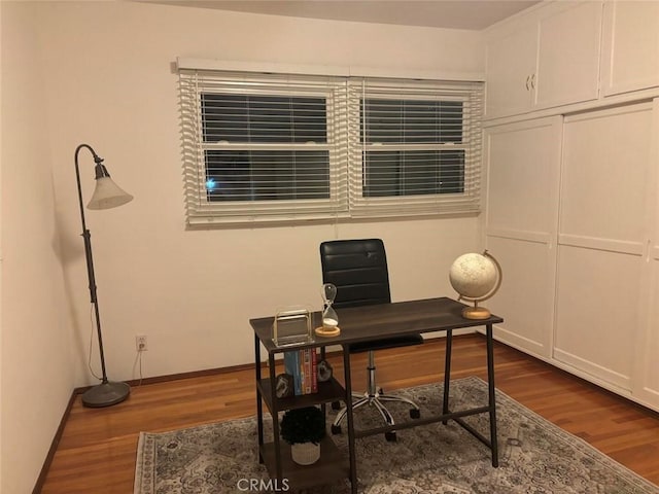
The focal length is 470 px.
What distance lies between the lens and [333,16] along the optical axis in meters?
3.47

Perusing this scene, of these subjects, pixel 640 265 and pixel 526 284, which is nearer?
pixel 640 265

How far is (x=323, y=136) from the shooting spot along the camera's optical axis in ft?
12.0

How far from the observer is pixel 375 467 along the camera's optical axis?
2.29m

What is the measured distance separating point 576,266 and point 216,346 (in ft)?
8.67

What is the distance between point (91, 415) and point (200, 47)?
8.31 feet

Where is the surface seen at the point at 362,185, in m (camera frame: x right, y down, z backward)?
(0.27, -0.50, -3.78)

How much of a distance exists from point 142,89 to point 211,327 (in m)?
1.76

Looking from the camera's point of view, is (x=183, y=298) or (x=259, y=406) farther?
(x=183, y=298)

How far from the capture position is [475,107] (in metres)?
4.00

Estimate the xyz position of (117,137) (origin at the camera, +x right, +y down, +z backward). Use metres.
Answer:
(-1.43, -0.74, -3.15)

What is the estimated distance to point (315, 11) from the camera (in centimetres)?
335

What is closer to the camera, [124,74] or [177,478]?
[177,478]

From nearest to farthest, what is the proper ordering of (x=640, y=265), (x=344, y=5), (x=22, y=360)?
(x=22, y=360) < (x=640, y=265) < (x=344, y=5)

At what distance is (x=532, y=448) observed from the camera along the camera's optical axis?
2.44 metres

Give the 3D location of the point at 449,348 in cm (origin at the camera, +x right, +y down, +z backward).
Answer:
(69, 58, -268)

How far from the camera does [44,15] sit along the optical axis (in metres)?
2.94

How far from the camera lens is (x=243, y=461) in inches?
93.0

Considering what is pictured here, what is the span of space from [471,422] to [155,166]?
8.64 feet

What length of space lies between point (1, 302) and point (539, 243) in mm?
3328

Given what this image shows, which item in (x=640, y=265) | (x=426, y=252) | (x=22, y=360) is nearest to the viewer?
(x=22, y=360)

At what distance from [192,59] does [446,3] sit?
71.6 inches

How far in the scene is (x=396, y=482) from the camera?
2.18 m
